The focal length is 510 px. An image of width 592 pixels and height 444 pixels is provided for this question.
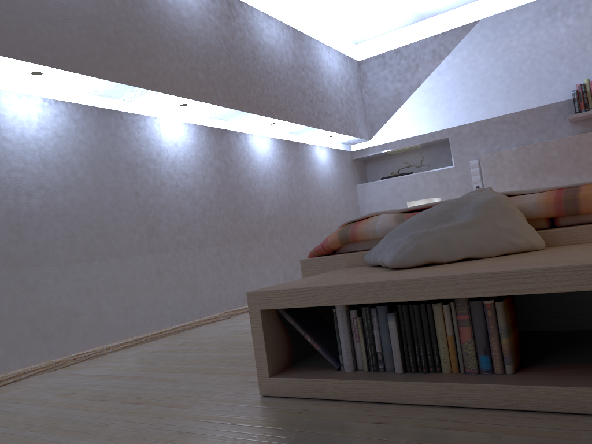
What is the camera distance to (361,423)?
117 cm

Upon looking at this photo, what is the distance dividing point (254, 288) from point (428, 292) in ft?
8.45

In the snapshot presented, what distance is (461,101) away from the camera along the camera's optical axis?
15.6 ft

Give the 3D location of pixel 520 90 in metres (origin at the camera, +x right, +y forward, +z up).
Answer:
(1.95, 4.47, 1.15)

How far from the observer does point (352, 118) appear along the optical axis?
16.3ft

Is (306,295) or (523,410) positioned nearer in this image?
(523,410)

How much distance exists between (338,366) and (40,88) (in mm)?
2046

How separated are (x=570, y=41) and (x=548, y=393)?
160 inches

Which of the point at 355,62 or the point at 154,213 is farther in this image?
the point at 355,62

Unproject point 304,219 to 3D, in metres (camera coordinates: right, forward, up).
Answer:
(0.08, 4.41, 0.02)

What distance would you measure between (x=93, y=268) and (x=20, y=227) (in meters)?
0.42

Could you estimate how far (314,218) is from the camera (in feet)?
14.9

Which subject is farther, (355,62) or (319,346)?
(355,62)

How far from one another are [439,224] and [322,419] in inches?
29.8

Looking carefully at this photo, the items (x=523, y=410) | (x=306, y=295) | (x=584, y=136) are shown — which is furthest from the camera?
(x=584, y=136)

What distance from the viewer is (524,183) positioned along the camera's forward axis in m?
4.38

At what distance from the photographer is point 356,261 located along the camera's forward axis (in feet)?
6.63

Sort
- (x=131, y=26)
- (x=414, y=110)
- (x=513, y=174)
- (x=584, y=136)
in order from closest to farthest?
(x=131, y=26) < (x=584, y=136) < (x=513, y=174) < (x=414, y=110)

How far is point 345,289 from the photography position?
1.33m

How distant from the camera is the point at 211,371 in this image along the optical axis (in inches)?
75.1

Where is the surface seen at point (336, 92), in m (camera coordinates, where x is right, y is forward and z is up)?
(0.38, 4.76, 1.20)

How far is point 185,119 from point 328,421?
2.55 m

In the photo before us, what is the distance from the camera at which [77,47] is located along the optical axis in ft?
8.09
